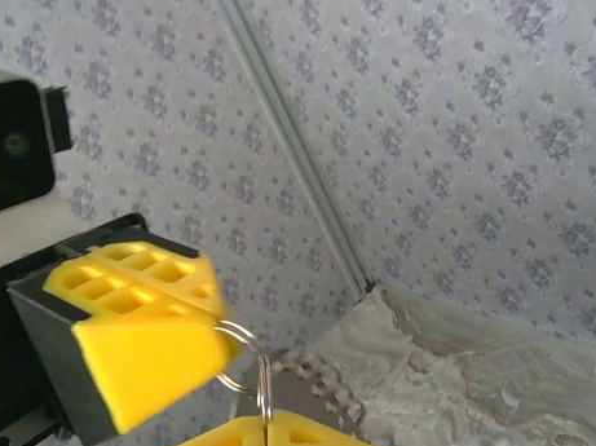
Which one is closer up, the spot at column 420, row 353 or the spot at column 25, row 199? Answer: The spot at column 25, row 199.
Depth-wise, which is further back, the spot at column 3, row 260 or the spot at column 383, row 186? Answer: The spot at column 383, row 186.
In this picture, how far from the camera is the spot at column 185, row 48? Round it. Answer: 0.77 m.
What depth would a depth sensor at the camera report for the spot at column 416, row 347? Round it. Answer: 0.79 m.
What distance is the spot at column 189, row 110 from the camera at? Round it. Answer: 0.78 m.
